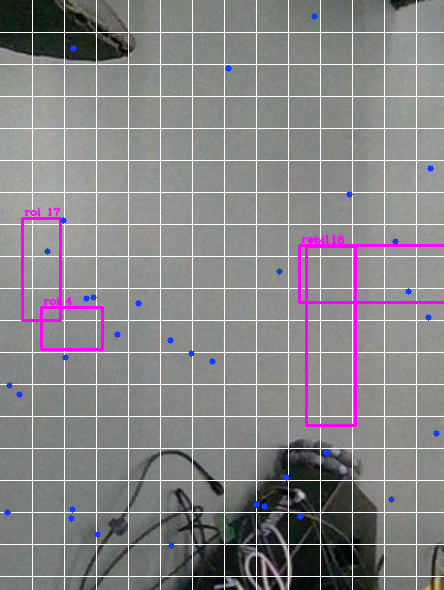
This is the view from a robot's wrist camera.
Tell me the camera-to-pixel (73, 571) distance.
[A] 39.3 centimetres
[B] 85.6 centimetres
B

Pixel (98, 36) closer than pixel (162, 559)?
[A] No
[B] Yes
B

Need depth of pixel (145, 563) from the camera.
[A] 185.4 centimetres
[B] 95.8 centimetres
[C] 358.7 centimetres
B

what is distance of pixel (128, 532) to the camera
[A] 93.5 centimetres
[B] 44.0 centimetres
A

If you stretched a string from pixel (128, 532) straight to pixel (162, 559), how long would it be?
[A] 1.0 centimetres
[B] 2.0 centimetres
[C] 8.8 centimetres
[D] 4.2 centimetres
C

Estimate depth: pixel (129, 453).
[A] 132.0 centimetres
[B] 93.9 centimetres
B

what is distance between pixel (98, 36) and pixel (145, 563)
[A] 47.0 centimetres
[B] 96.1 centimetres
B

